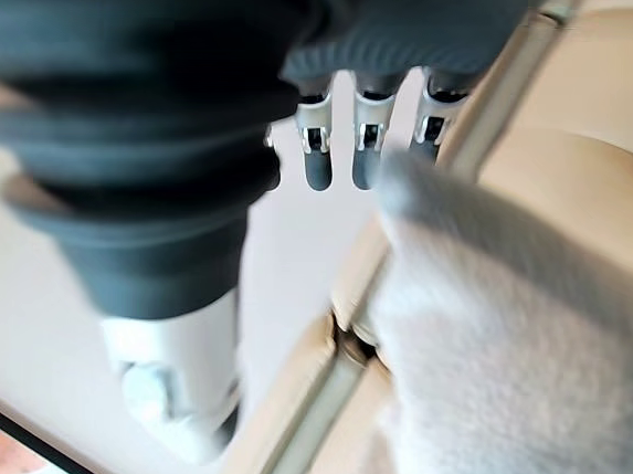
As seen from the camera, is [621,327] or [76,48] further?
[621,327]

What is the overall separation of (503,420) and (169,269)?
91 mm

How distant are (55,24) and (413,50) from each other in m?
0.060

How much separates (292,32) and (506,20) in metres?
0.049

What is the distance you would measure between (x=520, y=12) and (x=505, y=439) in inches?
3.79

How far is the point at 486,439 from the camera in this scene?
0.292ft

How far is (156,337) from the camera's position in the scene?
0.302 feet

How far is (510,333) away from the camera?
9.5 centimetres

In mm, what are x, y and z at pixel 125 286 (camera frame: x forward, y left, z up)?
(80, 45, -12)

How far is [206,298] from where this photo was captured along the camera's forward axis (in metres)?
0.090

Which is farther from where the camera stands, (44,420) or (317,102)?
(44,420)

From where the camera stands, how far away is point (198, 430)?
11.3 centimetres

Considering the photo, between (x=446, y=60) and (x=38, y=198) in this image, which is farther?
(x=446, y=60)

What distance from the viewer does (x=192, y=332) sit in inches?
3.71

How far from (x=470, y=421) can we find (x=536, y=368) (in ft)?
0.072

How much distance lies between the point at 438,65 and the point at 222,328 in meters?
0.086

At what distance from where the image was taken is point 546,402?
0.286 ft

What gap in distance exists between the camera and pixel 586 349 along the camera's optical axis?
0.089m

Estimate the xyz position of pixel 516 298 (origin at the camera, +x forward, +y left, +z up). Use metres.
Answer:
(0.096, -0.054, -0.017)

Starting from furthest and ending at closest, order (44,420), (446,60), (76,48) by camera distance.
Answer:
(44,420), (446,60), (76,48)

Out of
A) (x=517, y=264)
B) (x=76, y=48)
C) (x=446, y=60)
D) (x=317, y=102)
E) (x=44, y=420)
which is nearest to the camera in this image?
(x=76, y=48)

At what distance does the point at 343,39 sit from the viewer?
0.064 meters

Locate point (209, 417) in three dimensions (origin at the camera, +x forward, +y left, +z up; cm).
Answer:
(11.3, 3.6, -6.0)
